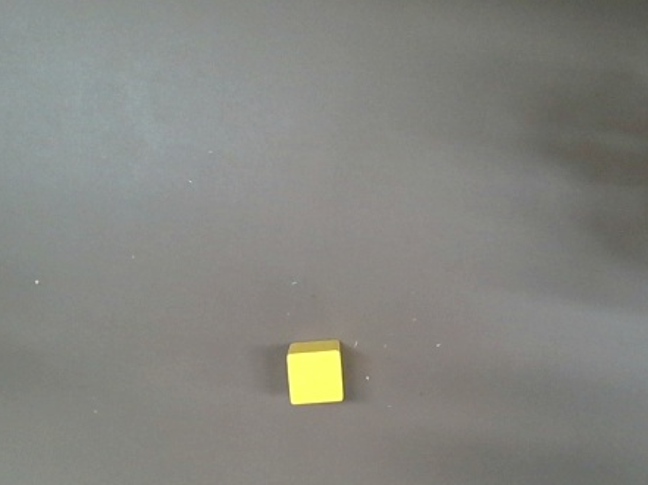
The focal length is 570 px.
[request] The block: how wide?
[1] 165 mm [2] 30 mm [3] 53 mm [4] 93 mm
[reply] 3
[request] Depth to the block, please.
[1] 526 mm [2] 263 mm [3] 1052 mm
[reply] 1
